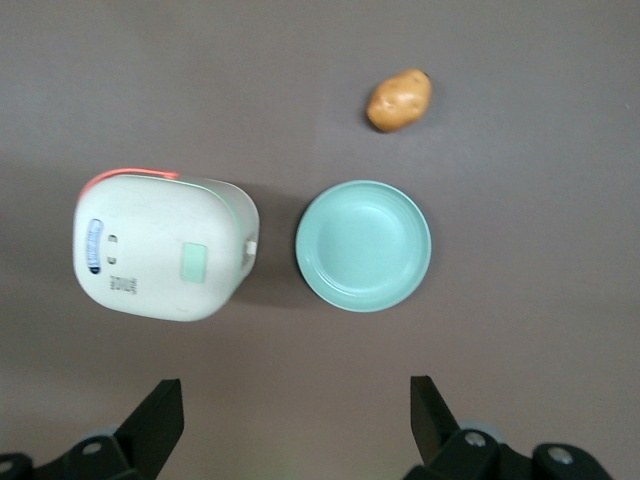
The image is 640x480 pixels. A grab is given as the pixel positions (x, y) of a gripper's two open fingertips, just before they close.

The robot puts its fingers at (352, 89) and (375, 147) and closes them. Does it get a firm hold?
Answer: No

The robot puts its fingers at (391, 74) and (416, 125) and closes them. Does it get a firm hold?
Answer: Yes

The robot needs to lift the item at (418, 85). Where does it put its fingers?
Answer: [[387, 72], [410, 132]]

